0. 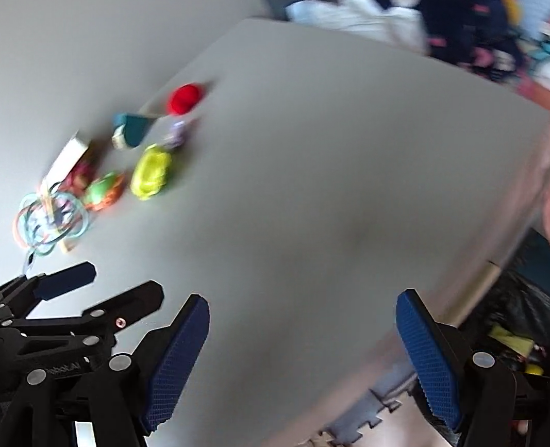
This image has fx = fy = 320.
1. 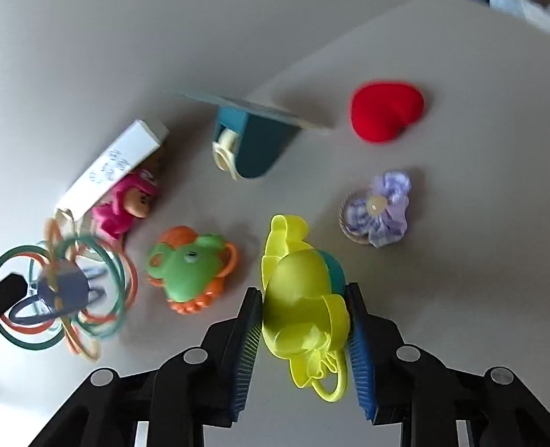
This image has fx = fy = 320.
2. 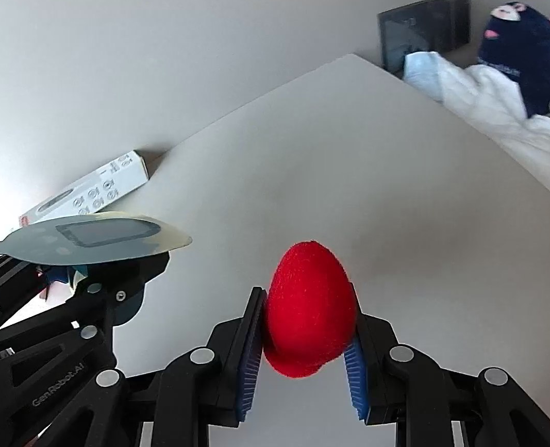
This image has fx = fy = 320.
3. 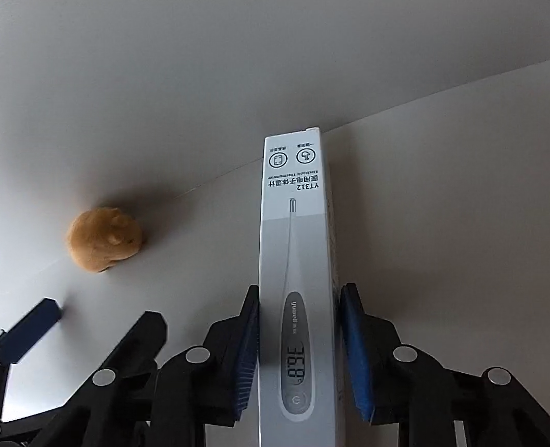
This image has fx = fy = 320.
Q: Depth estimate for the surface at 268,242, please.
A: 12.7 cm
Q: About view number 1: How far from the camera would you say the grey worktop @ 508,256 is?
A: 11.7 cm
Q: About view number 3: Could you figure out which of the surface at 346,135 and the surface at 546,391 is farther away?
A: the surface at 346,135
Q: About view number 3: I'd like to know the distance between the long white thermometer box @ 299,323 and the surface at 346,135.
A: 11.5 cm
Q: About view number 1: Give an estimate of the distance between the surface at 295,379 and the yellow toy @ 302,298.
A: 3.9 cm
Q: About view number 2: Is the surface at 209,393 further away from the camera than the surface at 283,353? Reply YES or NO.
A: NO
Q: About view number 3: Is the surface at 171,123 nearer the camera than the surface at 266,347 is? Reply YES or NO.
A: NO
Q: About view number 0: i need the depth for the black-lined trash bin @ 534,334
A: 52.5 cm
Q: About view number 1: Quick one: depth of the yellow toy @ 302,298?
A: 10.7 cm
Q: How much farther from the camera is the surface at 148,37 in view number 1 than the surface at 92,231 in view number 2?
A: 8.0 cm
